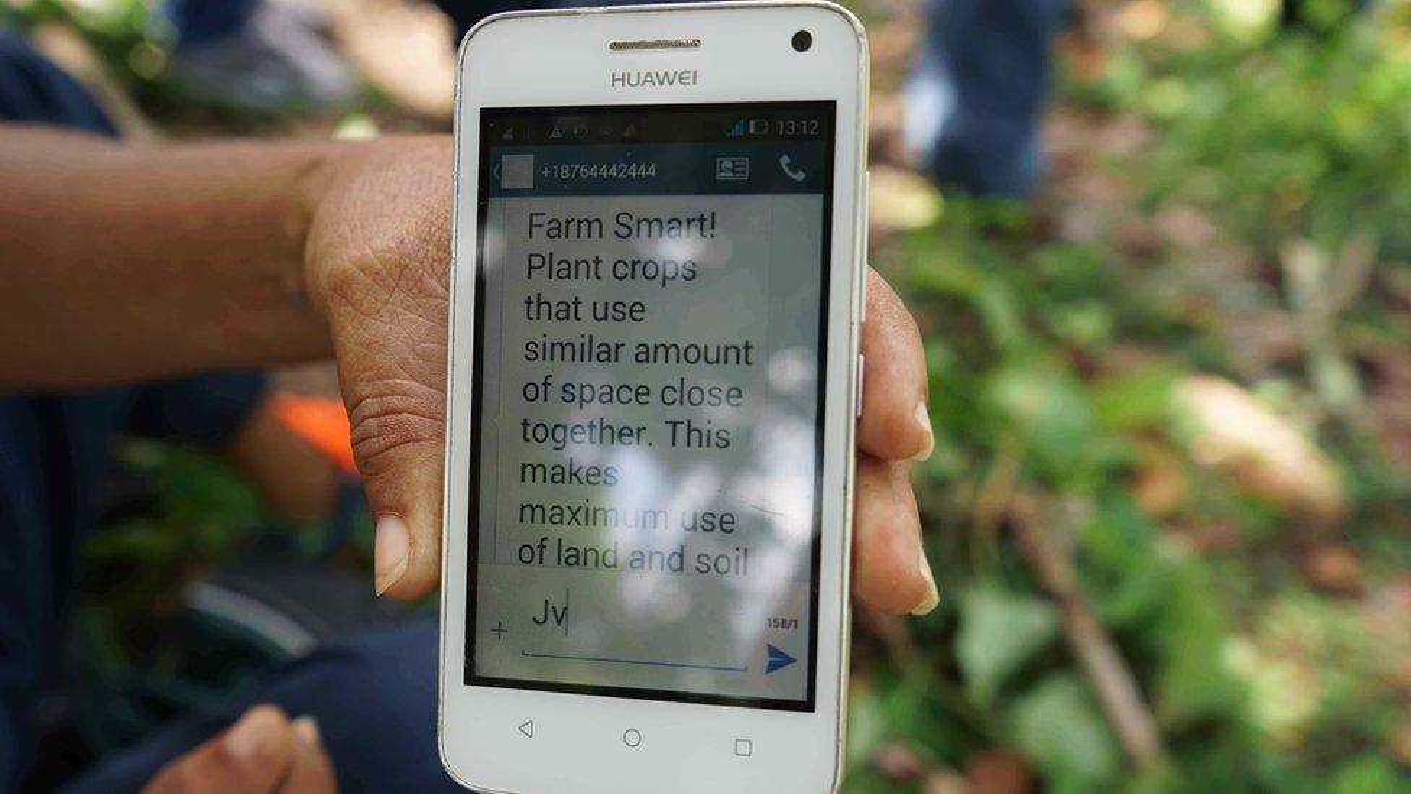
Estimate depth: the phone screen near [649, 401]. Give it in millimeters. Just the number.
Answer:
285
Estimate depth: the spot at pixel [565, 259]. Give it in millimeters. Just the number.
Answer:
290
Estimate depth: the spot at pixel [474, 317]. Give it in millimeters. Just the number.
Answer:
290
Estimate depth: the spot at pixel [490, 618]. Give it in millimeters. Just the number.
Answer:
291
Estimate depth: the spot at pixel [652, 127]. Give it in millimeters. Just the number.
Answer:
290
